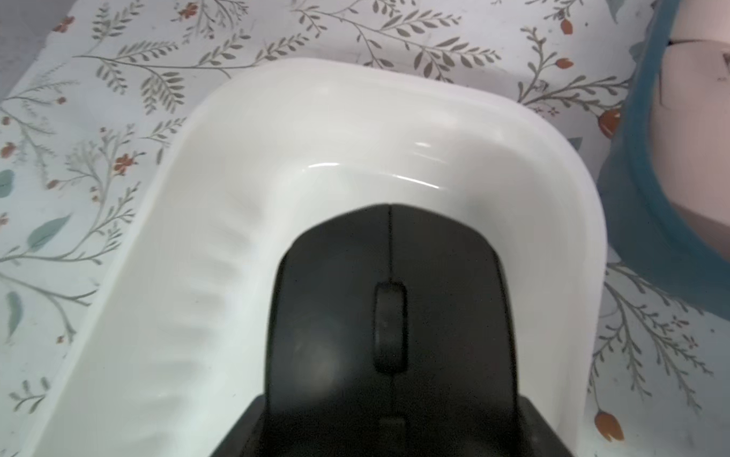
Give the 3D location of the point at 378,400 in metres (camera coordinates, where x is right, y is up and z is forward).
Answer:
(0.003, -0.035, 0.079)

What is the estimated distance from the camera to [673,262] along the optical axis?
121mm

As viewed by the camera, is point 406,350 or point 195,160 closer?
point 406,350

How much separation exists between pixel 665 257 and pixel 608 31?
144mm

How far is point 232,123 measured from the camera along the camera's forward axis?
0.16 m

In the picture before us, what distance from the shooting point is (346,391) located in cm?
7.9

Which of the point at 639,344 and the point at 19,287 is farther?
the point at 19,287

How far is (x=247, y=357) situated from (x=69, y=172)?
0.569ft

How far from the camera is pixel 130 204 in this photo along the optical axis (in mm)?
232

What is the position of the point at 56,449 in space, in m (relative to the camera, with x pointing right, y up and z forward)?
(-0.107, -0.072, 0.137)

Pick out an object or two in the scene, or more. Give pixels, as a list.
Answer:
- black mouse (387, 311)

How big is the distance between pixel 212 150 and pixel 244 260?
0.06m

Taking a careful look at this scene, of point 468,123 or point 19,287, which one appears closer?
point 468,123

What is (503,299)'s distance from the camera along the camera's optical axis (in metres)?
0.09

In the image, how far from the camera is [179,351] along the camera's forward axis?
179 millimetres

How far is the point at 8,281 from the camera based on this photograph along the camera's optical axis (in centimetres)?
23.6

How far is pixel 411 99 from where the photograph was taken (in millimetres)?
140

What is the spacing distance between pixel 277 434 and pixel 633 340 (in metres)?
0.16
